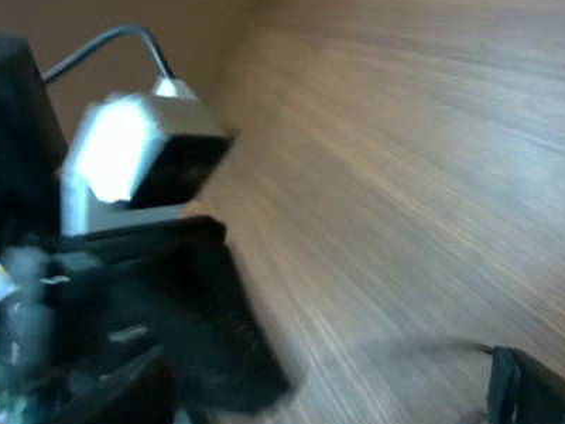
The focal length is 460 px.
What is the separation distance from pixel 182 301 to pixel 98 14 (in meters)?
0.720

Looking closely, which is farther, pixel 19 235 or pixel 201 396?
pixel 19 235

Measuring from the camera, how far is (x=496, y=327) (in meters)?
0.306

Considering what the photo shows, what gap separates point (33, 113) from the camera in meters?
0.224

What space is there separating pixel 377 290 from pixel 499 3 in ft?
0.907

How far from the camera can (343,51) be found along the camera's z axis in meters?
0.552

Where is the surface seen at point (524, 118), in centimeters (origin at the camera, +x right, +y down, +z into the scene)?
(18.6, -7.2, 32.9)

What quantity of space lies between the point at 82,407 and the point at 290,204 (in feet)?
1.602

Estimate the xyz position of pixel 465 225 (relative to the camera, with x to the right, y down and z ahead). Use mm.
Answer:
(145, 11, 348)

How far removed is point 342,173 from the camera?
490 millimetres

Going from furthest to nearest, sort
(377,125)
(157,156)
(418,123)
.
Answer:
1. (377,125)
2. (418,123)
3. (157,156)

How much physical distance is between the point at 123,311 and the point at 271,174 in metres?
0.432

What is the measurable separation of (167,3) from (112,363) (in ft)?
2.386

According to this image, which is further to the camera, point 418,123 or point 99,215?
point 418,123

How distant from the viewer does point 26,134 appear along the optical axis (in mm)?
223

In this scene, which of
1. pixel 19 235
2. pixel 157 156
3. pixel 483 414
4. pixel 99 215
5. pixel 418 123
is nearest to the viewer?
pixel 157 156

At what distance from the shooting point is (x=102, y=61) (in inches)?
31.26

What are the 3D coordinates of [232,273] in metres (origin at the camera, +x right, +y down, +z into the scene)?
(-0.022, 0.028, 0.213)

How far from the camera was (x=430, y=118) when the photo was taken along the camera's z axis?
1.342 feet

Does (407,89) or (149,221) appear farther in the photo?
(407,89)

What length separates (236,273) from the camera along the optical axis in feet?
0.704

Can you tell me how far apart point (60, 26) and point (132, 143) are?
0.694 metres

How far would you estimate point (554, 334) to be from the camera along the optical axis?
0.273m
